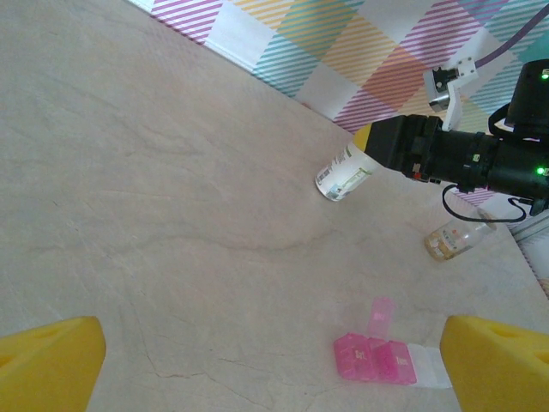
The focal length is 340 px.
A card covers exactly one half of the image, left or right. Which half must it be if the part of the containers @ (375, 361) is showing?
Answer: left
Suppose the picture is shown in a mirror. Does the containers @ (375, 361) then appear on the left?
Answer: yes
